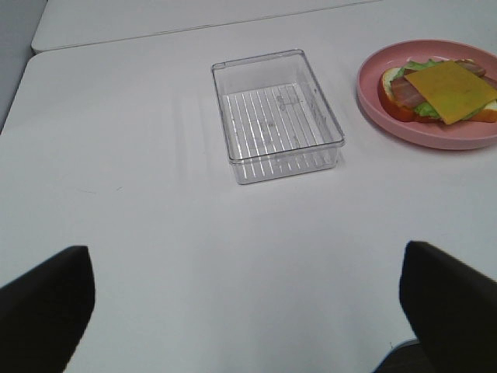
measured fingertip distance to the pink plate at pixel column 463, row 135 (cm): 44.7
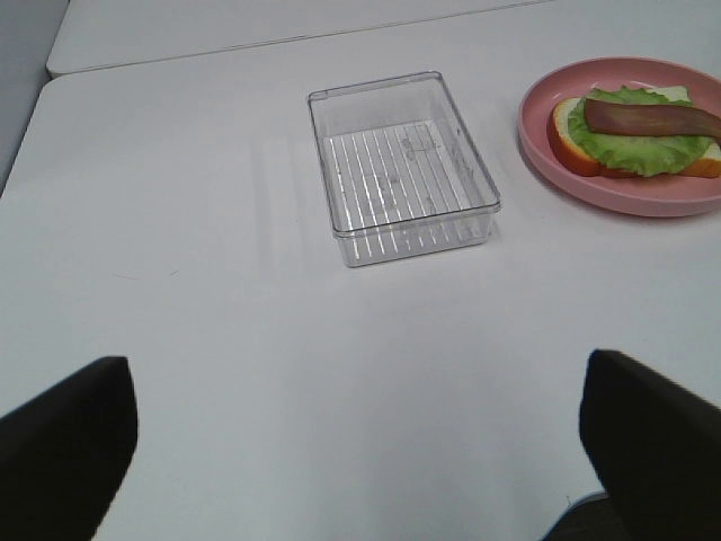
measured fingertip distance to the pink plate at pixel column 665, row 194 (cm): 44.7
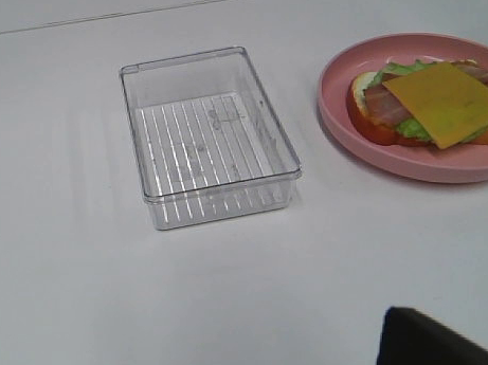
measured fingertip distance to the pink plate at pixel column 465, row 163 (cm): 44.9
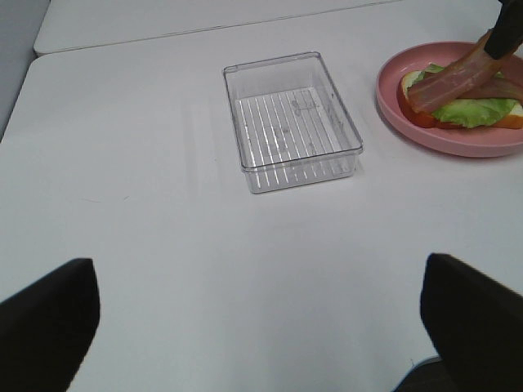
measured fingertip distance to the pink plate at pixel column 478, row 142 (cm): 44.2
